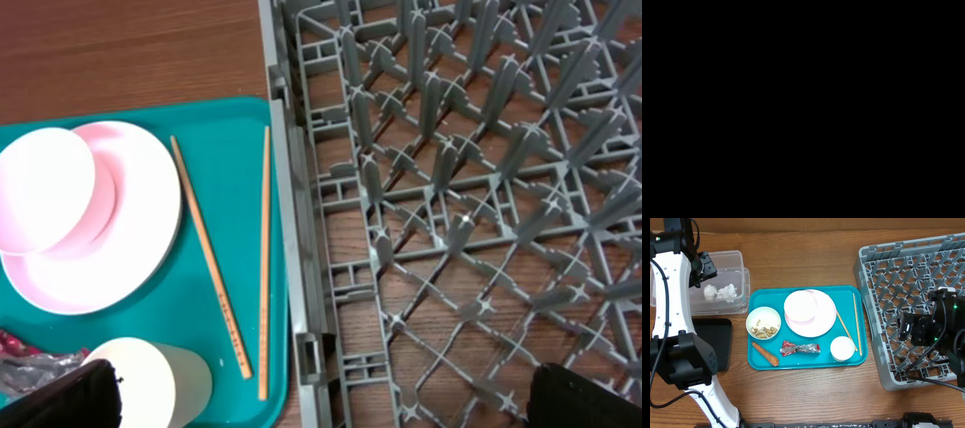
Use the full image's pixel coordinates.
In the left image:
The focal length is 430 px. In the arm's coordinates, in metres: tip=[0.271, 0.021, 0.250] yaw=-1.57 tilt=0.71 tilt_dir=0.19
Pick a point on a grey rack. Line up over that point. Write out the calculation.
Grey rack: pixel (500, 188)
Spot straight below the gripper: (374, 354)
Offset right in the picture ≈ 0.104 m
Offset up in the picture ≈ 0.129 m
Picture right, in the arm's axes = (cos(yaw), sin(yaw)) = (cos(-1.57), sin(-1.57)) = (0.001, -1.000)
Picture up, in the arm's axes = (-sin(yaw), cos(yaw)) = (1.000, 0.001)
Move = offset right × picture right + offset up × picture up = 0.104 × (0.001, -1.000) + 0.129 × (1.000, 0.001) = (0.129, -0.104) m
New position = tip + move = (0.271, 0.021) + (0.129, -0.104) = (0.400, -0.083) m
Length of the move = √(0.129² + (-0.104)²) = 0.166 m
Lined up to begin with (within 0.02 m)? 0.166 ≥ 0.02, so no
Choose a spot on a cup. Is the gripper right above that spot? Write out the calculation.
Cup: pixel (147, 380)
Spot straight below the gripper: (374, 354)
Offset right in the picture ≈ -0.141 m
Offset up in the picture ≈ -0.016 m
Picture right, in the arm's axes = (cos(yaw), sin(yaw)) = (cos(-1.57), sin(-1.57)) = (0.001, -1.000)
Picture up, in the arm's axes = (-sin(yaw), cos(yaw)) = (1.000, 0.001)
Move = offset right × picture right + offset up × picture up = -0.141 × (0.001, -1.000) + (-0.016) × (1.000, 0.001) = (-0.016, 0.141) m
New position = tip + move = (0.271, 0.021) + (-0.016, 0.141) = (0.255, 0.162) m
Length of the move = √((-0.016)² + 0.141²) = 0.142 m
Lined up (within 0.02 m)? 0.142 ≥ 0.02, so no
